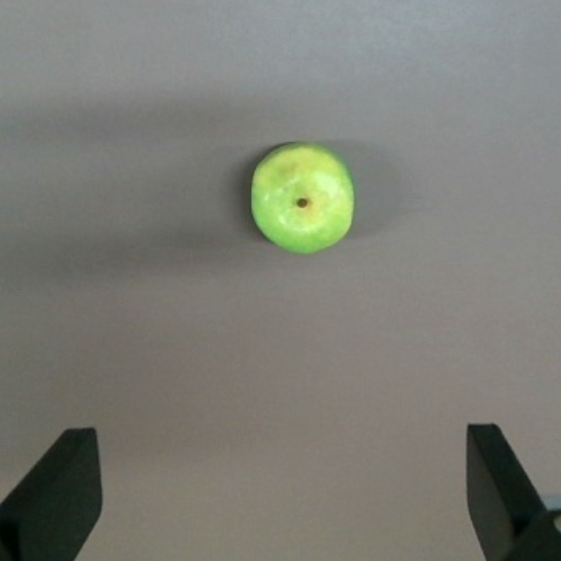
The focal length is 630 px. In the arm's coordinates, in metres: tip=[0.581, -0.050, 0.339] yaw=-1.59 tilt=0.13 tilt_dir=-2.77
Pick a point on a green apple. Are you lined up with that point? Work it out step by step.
Green apple: at (300, 182)
Where the gripper would land: (284, 203)
Gap right in the picture ≈ 0.013 m
Gap up in the picture ≈ 0.013 m
Picture right, in the arm's axes = (cos(yaw), sin(yaw)) = (cos(-1.59), sin(-1.59)) = (-0.019, -1.000)
Picture up, in the arm's axes = (-sin(yaw), cos(yaw)) = (1.000, -0.019)
Move = gap right * picture right + gap up * picture up = 0.013 * (-0.019, -1.000) + 0.013 * (1.000, -0.019) = (0.013, -0.013) m
New position = tip + move = (0.581, -0.050) + (0.013, -0.013) = (0.594, -0.063) m
Distance to move = sqrt(0.013^2 + (-0.013)^2) = 0.018 m
Lined up (within 0.02 m)? 0.018 < 0.02, so yes
